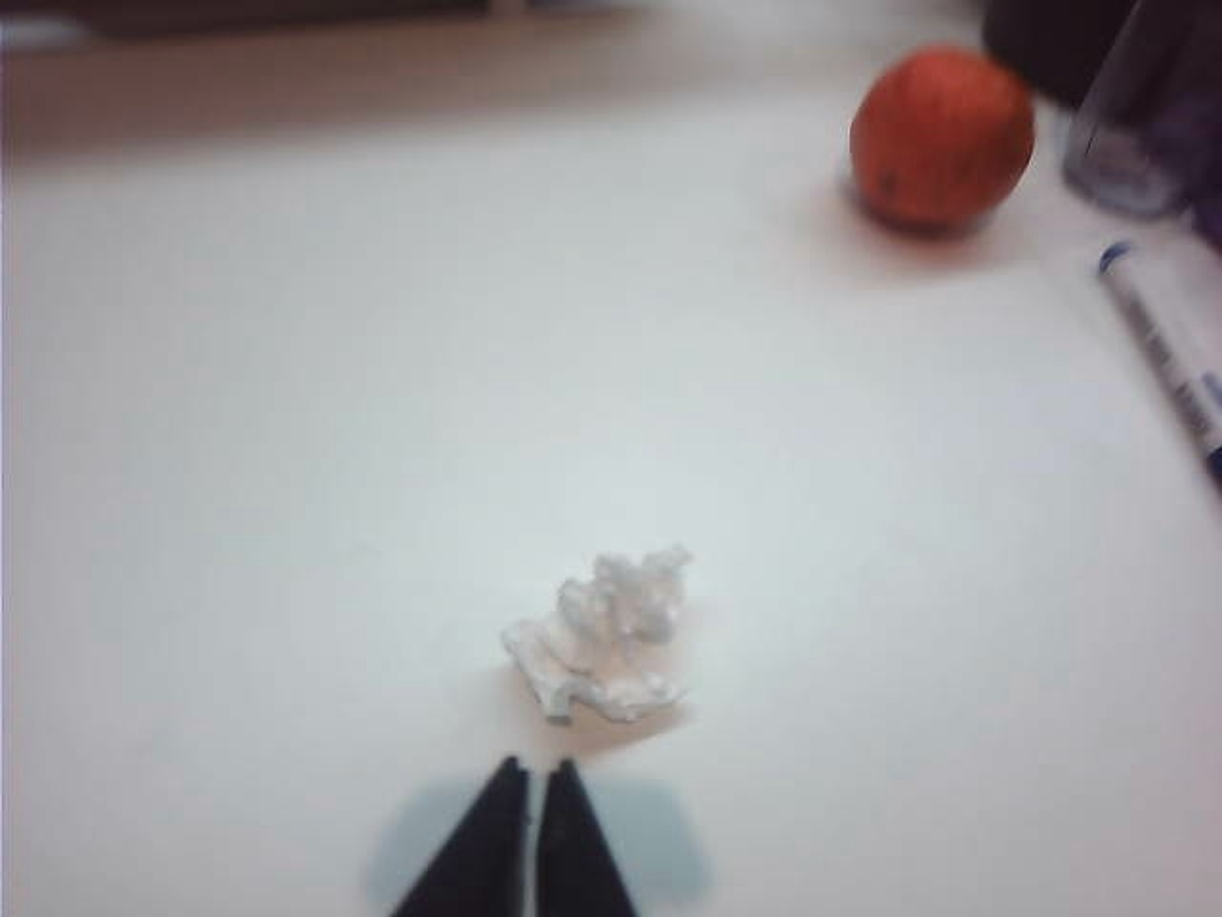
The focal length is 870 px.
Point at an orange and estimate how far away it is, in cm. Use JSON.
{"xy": [944, 125], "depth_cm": 36.2}
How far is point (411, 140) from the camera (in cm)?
42.9
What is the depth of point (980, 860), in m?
0.246
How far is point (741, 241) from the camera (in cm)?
40.0
